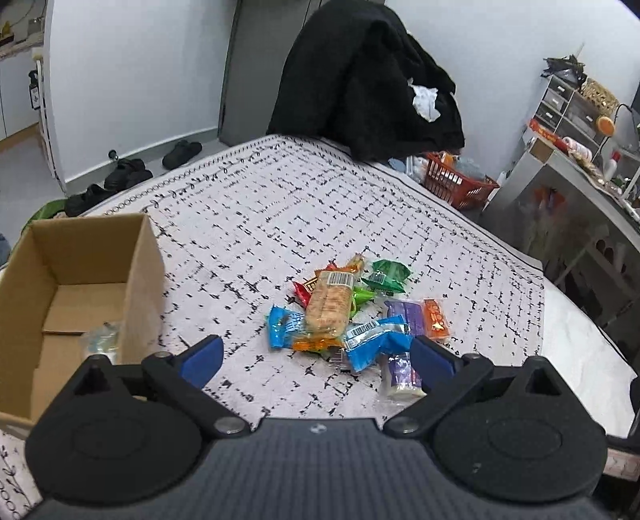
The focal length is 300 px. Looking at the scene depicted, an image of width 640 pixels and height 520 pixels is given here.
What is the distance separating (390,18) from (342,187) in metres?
0.503

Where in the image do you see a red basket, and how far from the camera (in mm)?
[458,186], 539 mm

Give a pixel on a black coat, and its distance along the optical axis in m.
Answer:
(372, 76), 0.500 m

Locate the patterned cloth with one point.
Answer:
(320, 208)

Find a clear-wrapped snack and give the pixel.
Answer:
(102,340)

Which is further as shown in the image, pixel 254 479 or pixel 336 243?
pixel 336 243

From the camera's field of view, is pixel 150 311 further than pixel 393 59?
No

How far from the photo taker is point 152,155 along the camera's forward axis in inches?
48.28

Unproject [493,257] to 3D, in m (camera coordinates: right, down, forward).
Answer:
(0.307, -0.017, 0.454)

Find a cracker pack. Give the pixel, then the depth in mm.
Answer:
(330, 306), 273 mm

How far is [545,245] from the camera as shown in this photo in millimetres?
665

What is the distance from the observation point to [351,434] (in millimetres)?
57

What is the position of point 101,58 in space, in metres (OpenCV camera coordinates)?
(-0.842, -0.813, 0.710)

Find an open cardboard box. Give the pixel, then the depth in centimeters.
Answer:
(76, 296), 25.1 centimeters

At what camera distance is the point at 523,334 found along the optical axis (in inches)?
13.63

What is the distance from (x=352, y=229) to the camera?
0.424 metres

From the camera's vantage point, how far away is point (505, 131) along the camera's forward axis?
2.370 ft

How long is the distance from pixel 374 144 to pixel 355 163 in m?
0.060

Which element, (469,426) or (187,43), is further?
(187,43)

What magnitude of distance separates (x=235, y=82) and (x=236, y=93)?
60mm

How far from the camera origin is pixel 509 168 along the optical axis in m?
0.766

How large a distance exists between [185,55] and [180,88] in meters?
0.172

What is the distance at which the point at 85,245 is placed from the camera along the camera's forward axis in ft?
0.767
